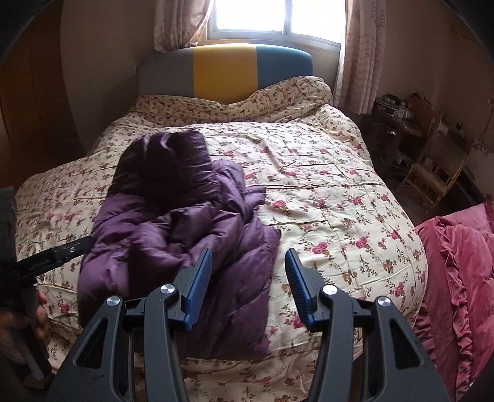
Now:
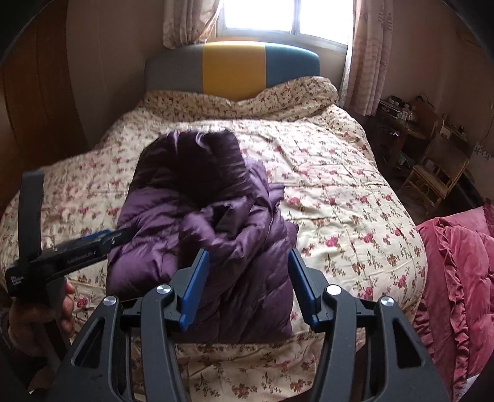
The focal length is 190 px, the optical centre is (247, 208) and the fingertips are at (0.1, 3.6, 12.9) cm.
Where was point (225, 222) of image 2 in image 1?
[180, 230]
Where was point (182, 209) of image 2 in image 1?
[146, 215]
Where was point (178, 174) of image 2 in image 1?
[145, 179]
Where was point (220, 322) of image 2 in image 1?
[188, 336]
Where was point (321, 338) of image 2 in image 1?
[307, 353]
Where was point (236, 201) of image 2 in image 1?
[195, 206]
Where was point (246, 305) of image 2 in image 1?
[214, 320]
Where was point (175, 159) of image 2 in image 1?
[143, 163]
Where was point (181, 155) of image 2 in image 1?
[148, 158]
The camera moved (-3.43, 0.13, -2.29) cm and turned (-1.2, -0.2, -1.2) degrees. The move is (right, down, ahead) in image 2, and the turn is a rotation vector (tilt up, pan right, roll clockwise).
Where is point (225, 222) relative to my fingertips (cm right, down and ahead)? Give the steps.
Match in image 1: (180, 230)
Lens distortion: small
Corrected for the turn = (180, 230) rotated by (1.2, 0.2, 1.2) degrees = (180, 225)
Shift in x = 180 - 225 = -45 px
Pixels from centre = 180 - 247 = -67 px
Depth = (focal length × move right - pixels from centre × move ahead) / shift = (190 × (-3.43) - (-67) × (-2.29)) / (-45) = (-651.7 - 153.43) / (-45) = -805.13 / (-45) = 17.9 cm
Right of the camera = (x - centre x) × depth / focal length = (225 - 247) × 17.9 / 190 = -2.1 cm
Down from the camera = (y - centre y) × depth / focal length = (222 - 208) × 17.9 / 190 = 1.3 cm
From the fingertips = (right, down, depth) - fingertips = (-2.1, 1.3, 17.9) - (0.1, 3.6, 12.9) = (-2.2, -2.3, 5.0) cm
If I closed now, would that point be between the fingertips? no
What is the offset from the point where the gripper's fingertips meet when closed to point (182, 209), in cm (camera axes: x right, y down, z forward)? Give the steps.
Match in image 1: (146, 215)
Lens distortion: too large to triangulate
Estimated depth ≈ 21.8 cm
Right of the camera ≈ -7.8 cm
Down from the camera ≈ 0.1 cm
From the fingertips = (right, down, depth) - fingertips = (-7.8, 0.1, 21.8) - (0.1, 3.6, 12.9) = (-7.9, -3.5, 8.9) cm
If I closed now, would that point be between the fingertips? no
